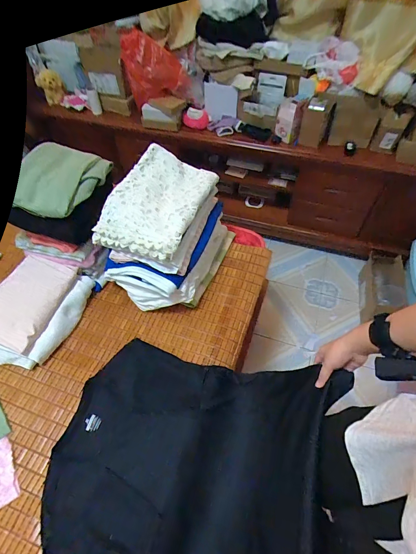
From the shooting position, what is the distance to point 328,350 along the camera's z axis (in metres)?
0.58

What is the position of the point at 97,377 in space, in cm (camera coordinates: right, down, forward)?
(-27.1, 24.7, 76.8)

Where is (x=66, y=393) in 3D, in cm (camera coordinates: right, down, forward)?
(-34.1, 28.2, 75.4)

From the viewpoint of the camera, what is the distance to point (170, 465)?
0.64 m

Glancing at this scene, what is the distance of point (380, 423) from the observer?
0.40 m

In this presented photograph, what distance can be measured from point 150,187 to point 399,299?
1.16 metres

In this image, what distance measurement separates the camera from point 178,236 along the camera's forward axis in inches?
27.89

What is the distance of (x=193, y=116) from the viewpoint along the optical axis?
4.159 feet

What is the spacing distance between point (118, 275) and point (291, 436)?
21.46 inches

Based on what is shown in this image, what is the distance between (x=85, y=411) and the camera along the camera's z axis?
0.72 meters

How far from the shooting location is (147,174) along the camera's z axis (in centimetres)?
80.7

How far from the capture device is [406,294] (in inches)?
52.23

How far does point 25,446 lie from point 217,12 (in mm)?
1343

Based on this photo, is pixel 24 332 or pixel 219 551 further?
pixel 24 332

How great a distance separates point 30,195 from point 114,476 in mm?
654

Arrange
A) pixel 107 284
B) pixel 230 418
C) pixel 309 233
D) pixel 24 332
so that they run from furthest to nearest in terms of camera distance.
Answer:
1. pixel 309 233
2. pixel 107 284
3. pixel 24 332
4. pixel 230 418

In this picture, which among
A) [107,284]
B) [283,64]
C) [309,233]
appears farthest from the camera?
[309,233]

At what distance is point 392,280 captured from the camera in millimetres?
1501

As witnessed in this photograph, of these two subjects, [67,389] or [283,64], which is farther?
[283,64]

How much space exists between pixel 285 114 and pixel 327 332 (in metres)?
0.94

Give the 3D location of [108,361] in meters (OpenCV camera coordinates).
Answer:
(-0.253, 0.215, 0.790)

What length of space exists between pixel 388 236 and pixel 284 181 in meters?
0.60

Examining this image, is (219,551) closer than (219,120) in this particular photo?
Yes
